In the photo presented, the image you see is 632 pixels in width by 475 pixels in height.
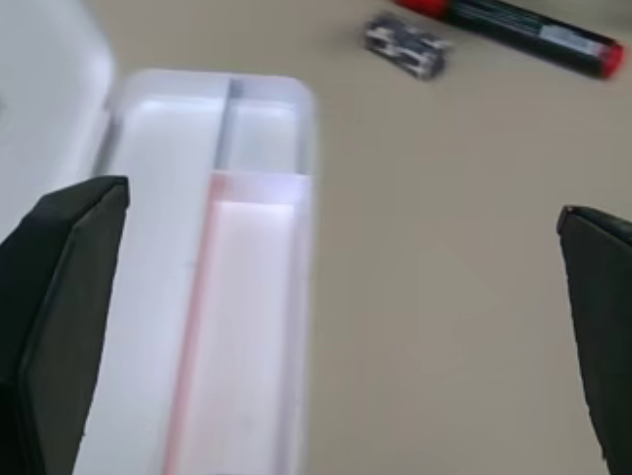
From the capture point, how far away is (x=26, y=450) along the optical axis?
0.255ft

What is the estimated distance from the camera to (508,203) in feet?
1.00

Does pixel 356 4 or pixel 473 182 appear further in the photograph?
pixel 356 4

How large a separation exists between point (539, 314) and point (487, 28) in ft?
0.56

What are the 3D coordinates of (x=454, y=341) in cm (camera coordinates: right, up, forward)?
(4.6, -3.5, 26.3)

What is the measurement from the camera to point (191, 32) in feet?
1.22

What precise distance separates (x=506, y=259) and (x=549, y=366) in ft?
0.15

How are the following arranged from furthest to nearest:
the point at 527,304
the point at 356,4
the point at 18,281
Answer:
1. the point at 356,4
2. the point at 527,304
3. the point at 18,281

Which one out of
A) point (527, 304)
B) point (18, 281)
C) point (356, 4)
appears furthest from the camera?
point (356, 4)

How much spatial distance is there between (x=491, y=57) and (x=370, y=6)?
7.0cm

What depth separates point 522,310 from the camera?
27.3 centimetres

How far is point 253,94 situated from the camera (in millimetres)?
344

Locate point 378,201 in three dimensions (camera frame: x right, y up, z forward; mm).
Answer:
(24, 15, 304)

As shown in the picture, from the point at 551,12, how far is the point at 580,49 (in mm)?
44

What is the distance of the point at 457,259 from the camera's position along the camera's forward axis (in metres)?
0.28

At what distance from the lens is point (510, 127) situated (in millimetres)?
335

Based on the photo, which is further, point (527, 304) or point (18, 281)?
point (527, 304)

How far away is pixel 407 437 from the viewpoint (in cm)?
24.1

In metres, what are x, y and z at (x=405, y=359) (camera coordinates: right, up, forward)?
(0.029, -0.040, 0.258)

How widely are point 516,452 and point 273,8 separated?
0.25m

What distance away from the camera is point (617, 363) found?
104mm

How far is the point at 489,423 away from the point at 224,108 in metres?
0.18
